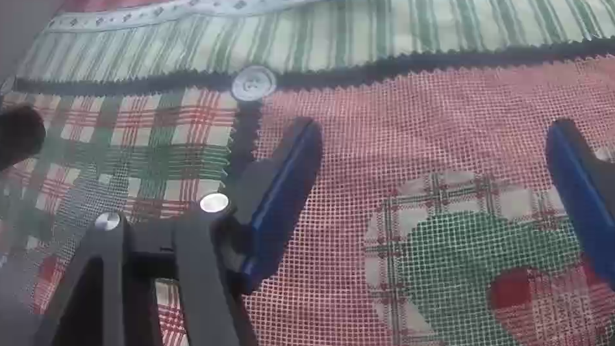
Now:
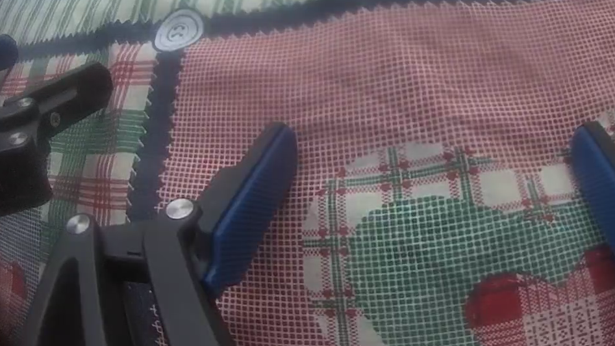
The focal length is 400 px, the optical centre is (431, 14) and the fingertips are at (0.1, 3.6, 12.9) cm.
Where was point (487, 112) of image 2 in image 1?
[508, 148]
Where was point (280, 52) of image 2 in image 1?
[344, 104]
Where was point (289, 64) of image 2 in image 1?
[353, 113]
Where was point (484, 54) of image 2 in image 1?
[506, 106]
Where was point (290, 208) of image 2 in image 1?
[354, 223]
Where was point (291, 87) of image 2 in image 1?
[355, 130]
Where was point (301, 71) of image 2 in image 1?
[362, 119]
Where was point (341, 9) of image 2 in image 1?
[394, 72]
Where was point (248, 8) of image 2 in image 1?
[315, 68]
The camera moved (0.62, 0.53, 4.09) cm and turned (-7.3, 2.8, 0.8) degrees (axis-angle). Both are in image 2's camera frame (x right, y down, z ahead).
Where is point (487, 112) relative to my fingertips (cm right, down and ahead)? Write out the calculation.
Match in image 1: (508, 148)
Lens distortion: too large to triangulate
Depth ≈ 11.7 cm
Right of the camera = (x - centre x) · depth / focal length = (487 - 431) · 11.7 / 400 = 1.6 cm
Down from the camera = (y - centre y) · depth / focal length = (112 - 14) · 11.7 / 400 = 2.9 cm
From the fingertips = (right, down, depth) - fingertips = (1.6, 2.9, 11.7) - (0.1, 3.6, 12.9) = (1.5, -0.7, -1.2) cm
Is that point where the fingertips would close? maybe
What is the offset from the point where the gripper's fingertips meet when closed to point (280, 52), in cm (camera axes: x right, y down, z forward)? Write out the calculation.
Match in image 1: (344, 104)
Lens distortion: too large to triangulate
Depth ≈ 13.1 cm
Right of the camera ≈ -5.2 cm
Down from the camera ≈ 1.3 cm
From the fingertips = (right, down, depth) - fingertips = (-5.2, 1.3, 13.1) - (0.1, 3.6, 12.9) = (-5.3, -2.3, 0.2) cm
Is that point where the fingertips would close? no
